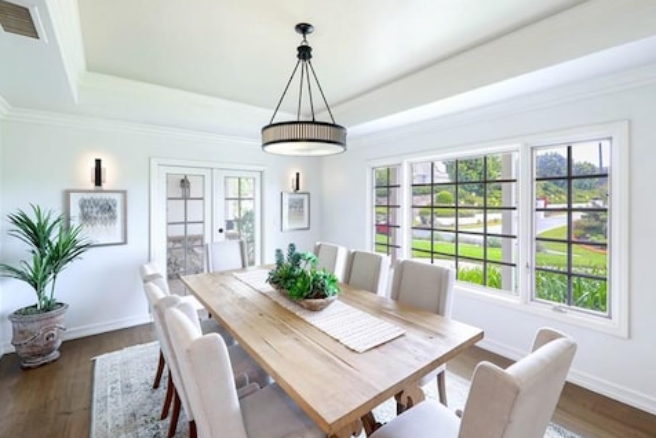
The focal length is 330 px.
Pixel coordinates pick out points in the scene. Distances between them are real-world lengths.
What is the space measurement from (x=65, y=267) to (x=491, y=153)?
4510 mm

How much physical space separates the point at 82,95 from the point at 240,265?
7.50ft

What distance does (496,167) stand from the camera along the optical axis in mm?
3261

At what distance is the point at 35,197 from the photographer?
3279mm

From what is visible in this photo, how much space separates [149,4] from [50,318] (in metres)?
2.78

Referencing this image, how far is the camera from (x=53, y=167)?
3355 millimetres

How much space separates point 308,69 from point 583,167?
8.15ft

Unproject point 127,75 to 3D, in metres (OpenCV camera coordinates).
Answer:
(-1.93, -1.40, 3.07)

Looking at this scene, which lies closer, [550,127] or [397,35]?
[397,35]

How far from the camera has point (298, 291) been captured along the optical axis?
2.14 meters

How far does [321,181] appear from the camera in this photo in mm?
5440

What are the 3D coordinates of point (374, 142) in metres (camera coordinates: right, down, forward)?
(0.63, -1.06, 4.43)

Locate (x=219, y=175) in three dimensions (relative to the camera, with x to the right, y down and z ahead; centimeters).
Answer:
(-147, -61, 443)

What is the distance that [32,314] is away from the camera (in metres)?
2.93

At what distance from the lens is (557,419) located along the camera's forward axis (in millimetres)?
2295

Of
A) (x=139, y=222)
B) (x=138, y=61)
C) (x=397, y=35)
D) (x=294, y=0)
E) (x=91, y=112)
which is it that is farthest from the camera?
(x=139, y=222)

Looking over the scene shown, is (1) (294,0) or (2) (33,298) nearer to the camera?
(1) (294,0)

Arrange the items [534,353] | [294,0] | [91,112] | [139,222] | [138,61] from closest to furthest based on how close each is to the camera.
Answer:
[534,353] → [294,0] → [138,61] → [91,112] → [139,222]

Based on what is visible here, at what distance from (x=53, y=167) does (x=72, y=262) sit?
1.00 metres

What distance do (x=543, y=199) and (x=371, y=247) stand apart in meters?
2.22

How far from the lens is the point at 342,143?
89.5 inches

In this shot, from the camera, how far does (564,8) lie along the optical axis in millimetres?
2031
